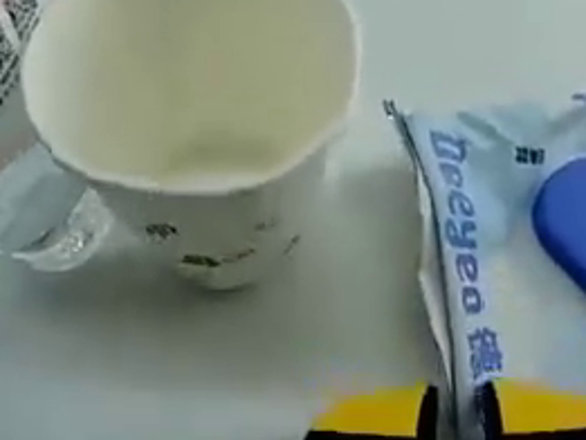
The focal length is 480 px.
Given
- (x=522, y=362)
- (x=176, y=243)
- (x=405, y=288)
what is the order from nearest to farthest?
(x=176, y=243)
(x=522, y=362)
(x=405, y=288)

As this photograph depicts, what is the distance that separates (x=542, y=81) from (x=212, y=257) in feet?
0.516

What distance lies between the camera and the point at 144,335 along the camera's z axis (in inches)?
5.55

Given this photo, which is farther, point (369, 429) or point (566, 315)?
point (566, 315)

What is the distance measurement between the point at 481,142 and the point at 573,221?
0.042m

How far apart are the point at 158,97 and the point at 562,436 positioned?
12.9cm

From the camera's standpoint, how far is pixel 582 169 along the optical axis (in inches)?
5.70

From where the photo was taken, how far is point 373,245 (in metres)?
0.150

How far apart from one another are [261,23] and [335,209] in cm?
7.0

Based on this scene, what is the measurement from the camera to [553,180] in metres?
0.145

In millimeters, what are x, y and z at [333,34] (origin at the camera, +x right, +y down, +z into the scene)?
(6, -36, 88)

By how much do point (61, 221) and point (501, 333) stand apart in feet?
0.439

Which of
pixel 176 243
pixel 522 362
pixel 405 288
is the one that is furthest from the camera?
pixel 405 288

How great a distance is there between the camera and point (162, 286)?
0.483 feet

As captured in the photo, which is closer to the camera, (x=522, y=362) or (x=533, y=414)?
(x=533, y=414)

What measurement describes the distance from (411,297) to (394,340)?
0.049 ft

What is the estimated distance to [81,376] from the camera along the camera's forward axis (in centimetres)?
13.6

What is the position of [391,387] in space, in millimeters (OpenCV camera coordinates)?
(26, 49, 131)

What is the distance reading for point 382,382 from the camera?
0.434 feet

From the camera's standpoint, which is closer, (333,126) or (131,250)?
(333,126)

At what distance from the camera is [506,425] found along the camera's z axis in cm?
8.3

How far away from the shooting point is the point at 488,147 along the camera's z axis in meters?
0.150

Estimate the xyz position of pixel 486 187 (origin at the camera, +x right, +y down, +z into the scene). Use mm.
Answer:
(63, -10, 146)
